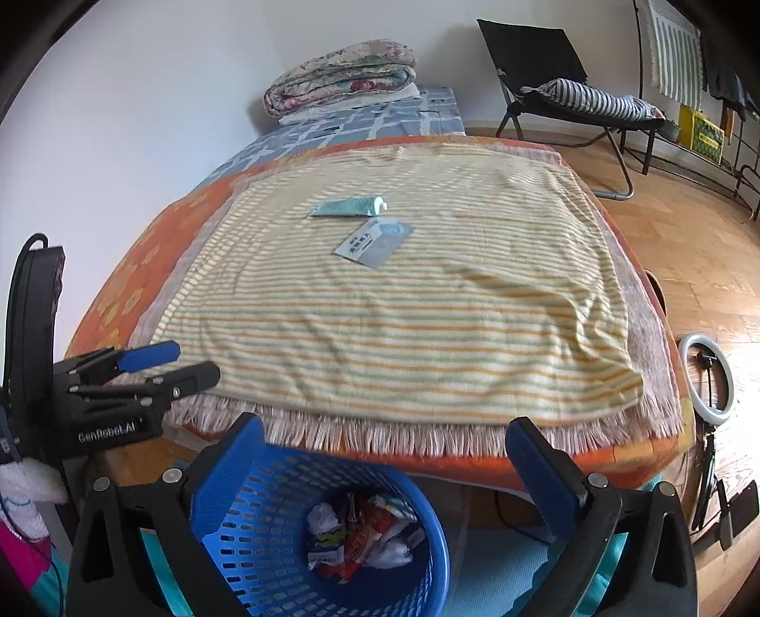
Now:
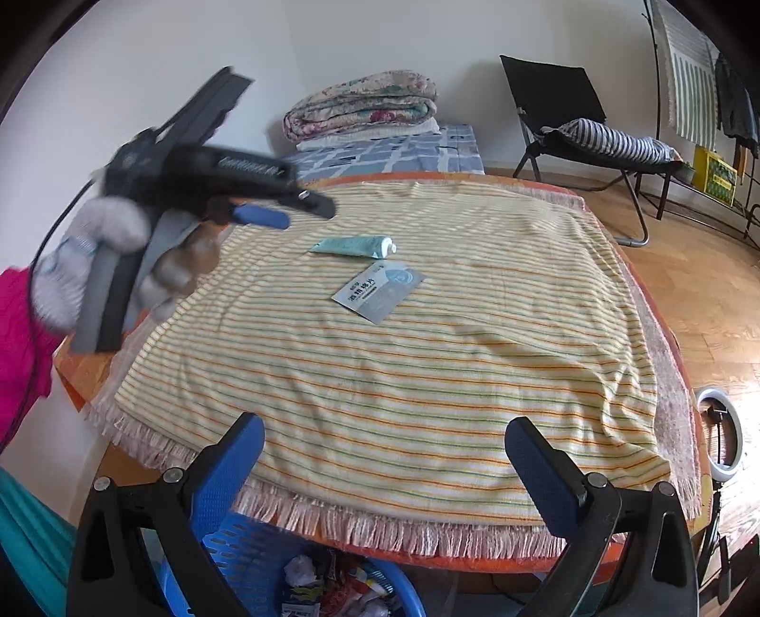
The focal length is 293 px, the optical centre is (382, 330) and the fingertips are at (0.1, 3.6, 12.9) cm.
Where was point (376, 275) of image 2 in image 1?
[371, 230]
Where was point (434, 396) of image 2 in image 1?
[430, 321]
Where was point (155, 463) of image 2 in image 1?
[186, 418]
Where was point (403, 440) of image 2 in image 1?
[407, 359]
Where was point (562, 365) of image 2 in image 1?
[537, 293]
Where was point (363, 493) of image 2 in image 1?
[377, 404]
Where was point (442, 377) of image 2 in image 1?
[435, 306]
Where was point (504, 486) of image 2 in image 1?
[495, 391]
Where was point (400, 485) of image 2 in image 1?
[408, 395]
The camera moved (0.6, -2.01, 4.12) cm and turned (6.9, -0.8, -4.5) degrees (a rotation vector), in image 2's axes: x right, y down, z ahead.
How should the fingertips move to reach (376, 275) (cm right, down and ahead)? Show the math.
Match in image 1: (371, 230)
Lens distortion: small
With the camera's turn undone = (371, 230) rotated by (-6.9, 0.8, 4.5) degrees = (382, 268)
Parallax in y = 268 - 275 = -7 px, too small to triangulate
Depth by eye ≈ 29.0 cm
Right of the camera = (x - centre x) · depth / focal length = (376 - 382) · 29.0 / 293 = -0.6 cm
Down from the camera = (y - centre y) · depth / focal length = (275 - 330) · 29.0 / 293 = -5.4 cm
From the fingertips = (right, down, depth) - fingertips = (-0.6, -5.4, 29.0) - (0.1, 3.6, 12.9) = (-0.7, -9.0, 16.1) cm
Between the fingers? no
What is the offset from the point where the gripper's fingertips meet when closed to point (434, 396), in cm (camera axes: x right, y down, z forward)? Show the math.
Match in image 1: (430, 321)
Lens distortion: small
With the camera's turn undone = (430, 321) rotated by (-6.9, 0.8, 4.5) degrees = (434, 360)
Parallax in y = 360 - 396 = -36 px
Pixels from centre = 360 - 330 = 30 px
Depth = (focal length · move down - pixels from centre · move ahead) / parallax = (293 · (-2.01) - 30 · 4.12) / (-36) = (-588.93 - 123.6) / (-36) = -712.53 / (-36) = 19.8 cm
Right of the camera ≈ 3.7 cm
Down from the camera ≈ 4.6 cm
From the fingertips = (right, down, depth) - fingertips = (3.7, 4.6, 19.8) - (0.1, 3.6, 12.9) = (3.6, 1.0, 6.9) cm
Between the fingers? no
